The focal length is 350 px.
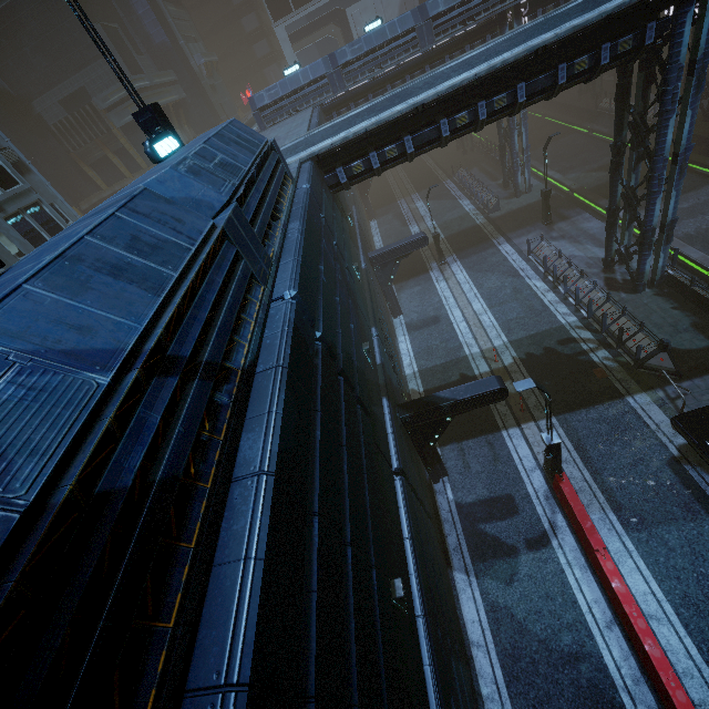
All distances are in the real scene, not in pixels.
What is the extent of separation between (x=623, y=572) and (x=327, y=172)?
17003mm

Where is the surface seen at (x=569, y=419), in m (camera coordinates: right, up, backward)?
(9.00, -2.71, -14.80)

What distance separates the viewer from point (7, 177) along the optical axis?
55.2ft

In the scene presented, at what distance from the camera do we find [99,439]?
7.59ft

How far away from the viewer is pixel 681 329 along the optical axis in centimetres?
1570

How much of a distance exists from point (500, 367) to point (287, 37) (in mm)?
45931

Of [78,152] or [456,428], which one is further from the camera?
[78,152]

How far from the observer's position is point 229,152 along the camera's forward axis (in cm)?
731

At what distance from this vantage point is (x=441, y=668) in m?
6.78

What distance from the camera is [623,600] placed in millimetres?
9867

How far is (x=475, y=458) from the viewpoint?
598 inches

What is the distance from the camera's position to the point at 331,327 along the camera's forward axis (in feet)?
24.1

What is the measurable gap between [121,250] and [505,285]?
22.3m

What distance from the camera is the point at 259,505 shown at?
10.2 feet

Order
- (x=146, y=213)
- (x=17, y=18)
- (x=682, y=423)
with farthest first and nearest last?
(x=17, y=18) → (x=682, y=423) → (x=146, y=213)

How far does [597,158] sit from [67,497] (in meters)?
41.0

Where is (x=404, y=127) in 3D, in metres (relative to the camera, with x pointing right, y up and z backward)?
(1.78, 7.99, -12.50)

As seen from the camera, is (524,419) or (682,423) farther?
(524,419)

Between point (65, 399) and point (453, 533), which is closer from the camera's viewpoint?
point (65, 399)

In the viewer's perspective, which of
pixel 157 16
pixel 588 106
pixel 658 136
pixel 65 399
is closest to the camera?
pixel 65 399

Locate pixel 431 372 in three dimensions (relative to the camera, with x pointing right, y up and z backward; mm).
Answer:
(4242, -1007, -19531)

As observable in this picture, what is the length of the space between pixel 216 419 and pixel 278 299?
109 inches

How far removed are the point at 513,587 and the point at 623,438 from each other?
698 centimetres
